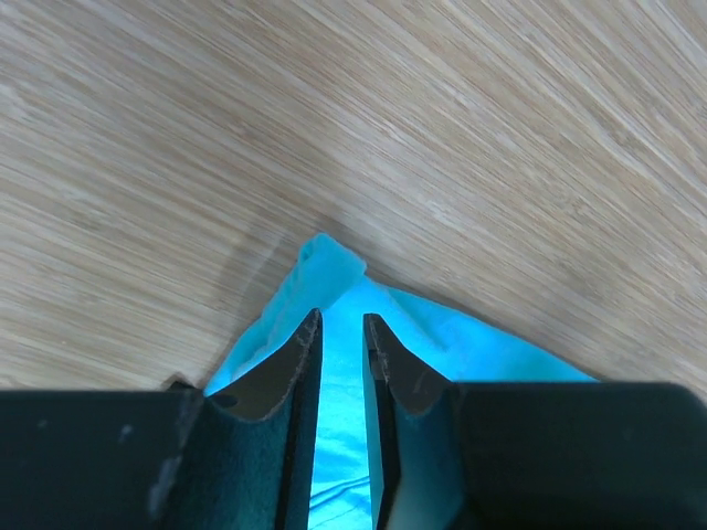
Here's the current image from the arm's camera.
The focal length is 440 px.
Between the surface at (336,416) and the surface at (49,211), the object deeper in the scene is the surface at (336,416).
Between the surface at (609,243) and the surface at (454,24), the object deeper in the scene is the surface at (609,243).
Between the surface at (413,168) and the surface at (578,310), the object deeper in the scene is the surface at (578,310).
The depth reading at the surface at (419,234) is 0.192 metres.
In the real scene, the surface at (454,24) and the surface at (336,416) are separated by 0.181 metres, point to point.
